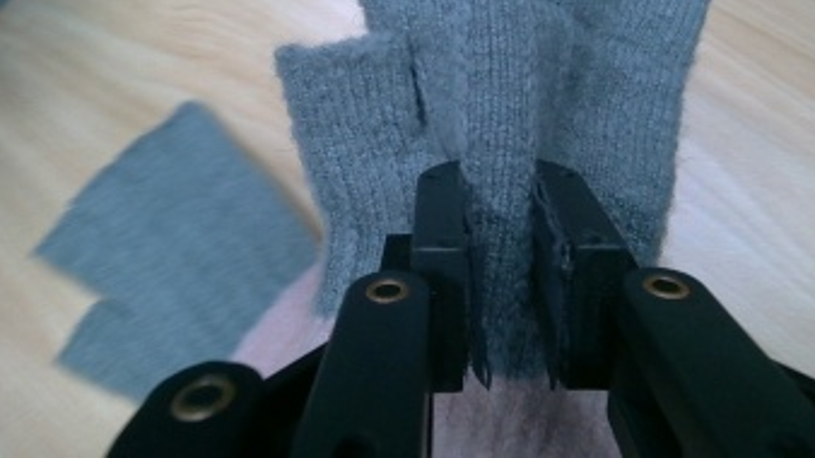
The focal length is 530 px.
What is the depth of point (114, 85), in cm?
25.1
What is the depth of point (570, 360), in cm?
7.7
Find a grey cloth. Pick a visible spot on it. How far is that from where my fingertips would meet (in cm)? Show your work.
Where the fingertips would meet: at (493, 199), depth ≈ 11.2 cm
Grey cloth: at (182, 235), depth ≈ 22.8 cm
Ahead = object depth - fingertip depth = 22.8 - 11.2 = 11.6 cm
Right of the fingertips ≈ -12.7 cm
Down from the fingertips ≈ 2.3 cm
Total distance = sqrt(ahead^2 + right^2 + down^2) = sqrt(11.6^2 + (-12.7)^2 + 2.3^2) = 17.4 cm
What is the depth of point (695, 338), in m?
0.059
